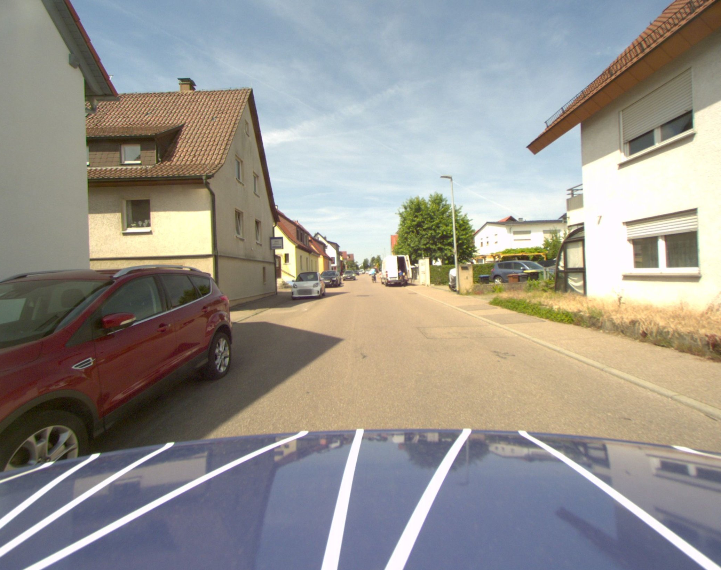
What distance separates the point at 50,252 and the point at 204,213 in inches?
252

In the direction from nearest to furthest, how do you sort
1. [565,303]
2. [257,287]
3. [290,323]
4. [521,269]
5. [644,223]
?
[644,223], [565,303], [290,323], [257,287], [521,269]

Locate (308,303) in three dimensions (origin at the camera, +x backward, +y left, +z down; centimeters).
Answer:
(-1664, 270, 93)

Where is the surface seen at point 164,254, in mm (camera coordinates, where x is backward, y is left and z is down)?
(-11988, 7441, -1185)

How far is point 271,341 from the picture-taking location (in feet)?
25.8

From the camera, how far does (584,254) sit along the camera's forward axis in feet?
32.4

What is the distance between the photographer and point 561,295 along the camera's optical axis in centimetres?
1108

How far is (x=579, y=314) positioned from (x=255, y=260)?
570 inches

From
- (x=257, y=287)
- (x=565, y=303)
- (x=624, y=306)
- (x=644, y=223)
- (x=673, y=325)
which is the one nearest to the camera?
(x=673, y=325)

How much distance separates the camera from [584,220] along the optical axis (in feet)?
31.1

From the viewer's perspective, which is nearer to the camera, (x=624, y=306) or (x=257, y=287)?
(x=624, y=306)

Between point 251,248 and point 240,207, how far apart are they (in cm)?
229

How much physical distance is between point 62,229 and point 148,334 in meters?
4.85

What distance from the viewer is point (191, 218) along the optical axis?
11.9 metres

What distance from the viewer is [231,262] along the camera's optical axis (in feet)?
45.2

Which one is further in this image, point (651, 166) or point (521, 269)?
point (521, 269)

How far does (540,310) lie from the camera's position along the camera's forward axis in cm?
910

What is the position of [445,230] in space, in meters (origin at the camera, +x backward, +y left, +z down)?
(-27.66, -7.46, -4.82)

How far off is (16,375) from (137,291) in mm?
1393

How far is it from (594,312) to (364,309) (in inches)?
306

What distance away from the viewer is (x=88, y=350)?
8.42 feet

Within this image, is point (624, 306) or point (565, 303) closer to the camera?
point (624, 306)

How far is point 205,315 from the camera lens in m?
4.54
